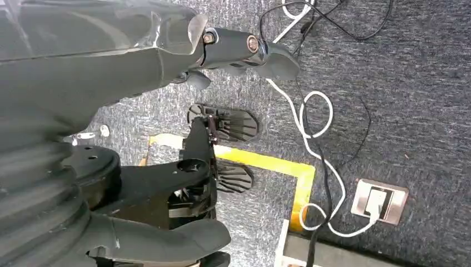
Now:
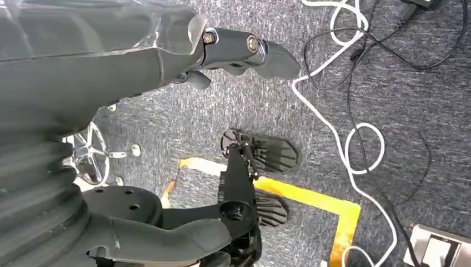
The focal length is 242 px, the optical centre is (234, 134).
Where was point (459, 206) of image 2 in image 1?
[393, 160]
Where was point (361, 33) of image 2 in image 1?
[309, 7]
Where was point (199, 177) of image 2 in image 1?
[169, 152]
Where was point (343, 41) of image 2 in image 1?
[294, 15]
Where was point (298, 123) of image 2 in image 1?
[258, 95]
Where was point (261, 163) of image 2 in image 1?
[225, 134]
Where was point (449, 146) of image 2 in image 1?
[384, 108]
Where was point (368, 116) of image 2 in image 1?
[318, 85]
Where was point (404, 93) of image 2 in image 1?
[347, 62]
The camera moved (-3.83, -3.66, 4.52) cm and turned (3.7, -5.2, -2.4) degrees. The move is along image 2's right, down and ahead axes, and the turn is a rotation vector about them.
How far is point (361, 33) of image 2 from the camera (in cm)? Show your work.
In image 1: (309, 7)
Lens distortion: small
With the camera's turn undone = (309, 7) rotated by (-3.7, 5.2, 2.4) degrees = (336, 26)
Parallax in x = 336 - 361 = -25 px
Pixels from centre = 336 - 234 = 102 px
Depth = (focal length * move right - pixels from centre * move ahead) / parallax = (242 * (-3.83) - 102 * 4.52) / (-25) = (-926.86 - 461.04) / (-25) = -1387.9 / (-25) = 55.5 cm
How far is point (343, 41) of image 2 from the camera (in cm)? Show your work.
In image 1: (294, 15)
Lens distortion: small
With the camera's turn undone = (294, 15) rotated by (-3.7, 5.2, 2.4) degrees = (320, 34)
Parallax in x = 320 - 343 = -23 px
Pixels from centre = 320 - 234 = 86 px
Depth = (focal length * move right - pixels from centre * move ahead) / parallax = (242 * (-3.83) - 86 * 4.52) / (-23) = (-926.86 - 388.72) / (-23) = -1315.58 / (-23) = 57.2 cm
